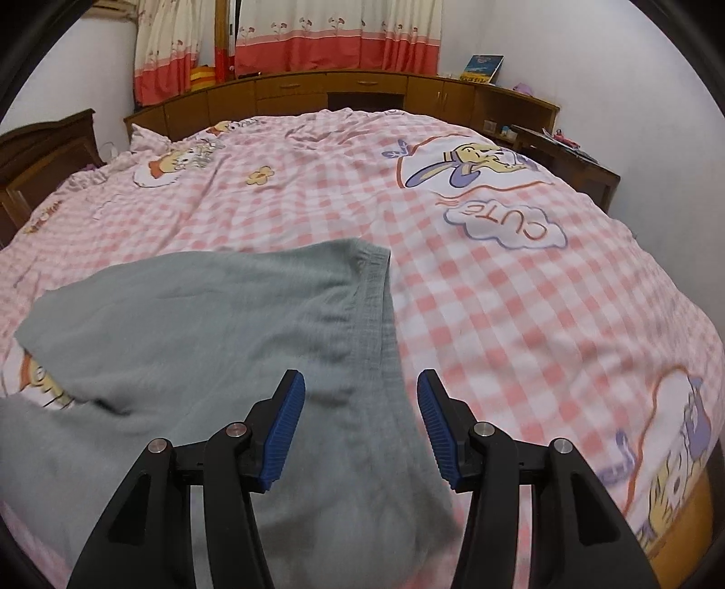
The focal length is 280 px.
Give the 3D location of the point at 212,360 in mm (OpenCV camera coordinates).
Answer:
(-118, 44, 193)

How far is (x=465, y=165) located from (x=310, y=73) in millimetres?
1871

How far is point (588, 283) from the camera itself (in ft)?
0.664

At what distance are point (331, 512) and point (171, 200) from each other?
0.519 metres

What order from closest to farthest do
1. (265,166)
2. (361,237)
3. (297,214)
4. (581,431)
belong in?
(581,431), (361,237), (297,214), (265,166)

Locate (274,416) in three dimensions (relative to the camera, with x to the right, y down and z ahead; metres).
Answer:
(-0.029, 0.037, 0.084)

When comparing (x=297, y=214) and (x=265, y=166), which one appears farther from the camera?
(x=265, y=166)

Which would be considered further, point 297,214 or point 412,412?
point 297,214

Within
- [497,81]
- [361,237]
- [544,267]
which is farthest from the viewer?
[497,81]

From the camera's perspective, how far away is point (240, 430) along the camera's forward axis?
7.3cm

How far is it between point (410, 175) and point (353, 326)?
320 mm

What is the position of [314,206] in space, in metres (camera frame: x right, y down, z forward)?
(-0.069, -0.138, 0.372)

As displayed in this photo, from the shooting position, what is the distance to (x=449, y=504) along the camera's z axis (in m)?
0.130

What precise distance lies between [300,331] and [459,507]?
6.47 inches

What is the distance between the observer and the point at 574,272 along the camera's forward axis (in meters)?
0.212

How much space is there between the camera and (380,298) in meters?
0.232

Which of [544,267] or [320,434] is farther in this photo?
[544,267]

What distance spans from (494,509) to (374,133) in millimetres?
594

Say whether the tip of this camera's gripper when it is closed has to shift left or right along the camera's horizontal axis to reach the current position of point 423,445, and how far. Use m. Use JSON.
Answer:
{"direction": "right", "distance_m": 0.036}

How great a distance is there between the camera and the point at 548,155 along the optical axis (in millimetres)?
1142

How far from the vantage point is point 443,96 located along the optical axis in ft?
5.256

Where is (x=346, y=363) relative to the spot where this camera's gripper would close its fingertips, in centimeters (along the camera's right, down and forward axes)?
(-1.3, 0.5, 6.5)

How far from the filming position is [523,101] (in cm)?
125.4

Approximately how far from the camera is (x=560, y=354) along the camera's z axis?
17.8 centimetres

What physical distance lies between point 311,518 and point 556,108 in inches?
84.02

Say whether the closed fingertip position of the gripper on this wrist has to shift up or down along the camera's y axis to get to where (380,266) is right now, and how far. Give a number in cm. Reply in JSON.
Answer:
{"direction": "up", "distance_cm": 7.2}

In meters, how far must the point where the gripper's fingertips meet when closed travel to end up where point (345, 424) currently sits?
0.056
